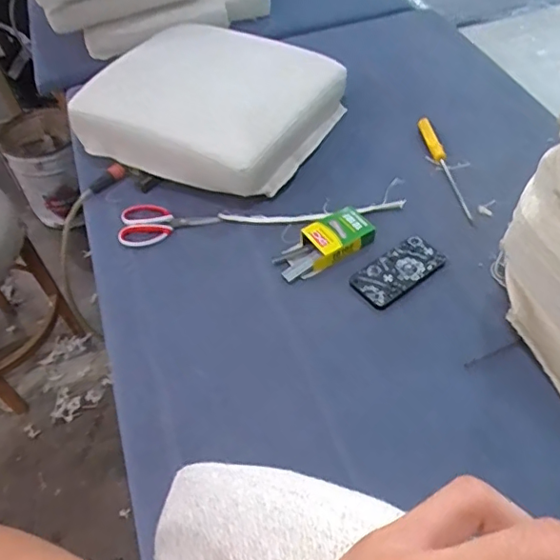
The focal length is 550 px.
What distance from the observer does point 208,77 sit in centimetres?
118.3

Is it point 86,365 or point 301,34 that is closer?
point 301,34

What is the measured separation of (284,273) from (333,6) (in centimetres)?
100.7

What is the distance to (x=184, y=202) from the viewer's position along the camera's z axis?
1.06 m

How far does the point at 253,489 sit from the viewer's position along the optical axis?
12.61 inches

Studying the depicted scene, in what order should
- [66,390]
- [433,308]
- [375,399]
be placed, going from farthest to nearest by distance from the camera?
[66,390] → [433,308] → [375,399]

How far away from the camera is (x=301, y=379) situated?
79.7cm

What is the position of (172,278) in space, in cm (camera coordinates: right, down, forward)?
(-18.6, -0.2, 94.9)

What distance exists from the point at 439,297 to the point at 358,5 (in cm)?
108.9

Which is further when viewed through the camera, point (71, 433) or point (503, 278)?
point (71, 433)

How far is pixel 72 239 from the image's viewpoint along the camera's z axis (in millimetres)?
1787

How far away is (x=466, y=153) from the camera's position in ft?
3.67

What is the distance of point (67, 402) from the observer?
1.69m

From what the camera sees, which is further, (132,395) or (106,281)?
(106,281)

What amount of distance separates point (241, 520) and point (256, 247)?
705 mm

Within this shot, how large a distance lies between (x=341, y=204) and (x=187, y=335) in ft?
1.32

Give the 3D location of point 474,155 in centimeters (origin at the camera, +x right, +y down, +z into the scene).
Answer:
(39.6, -25.2, 111.0)

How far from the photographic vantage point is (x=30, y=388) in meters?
1.77

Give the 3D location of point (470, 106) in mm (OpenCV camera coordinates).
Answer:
(426, -389, 1224)

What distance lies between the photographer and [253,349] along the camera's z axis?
826 mm

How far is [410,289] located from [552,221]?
0.25 m

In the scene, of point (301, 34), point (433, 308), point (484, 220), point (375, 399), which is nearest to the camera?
point (375, 399)

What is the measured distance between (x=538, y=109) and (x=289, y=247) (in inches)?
24.97
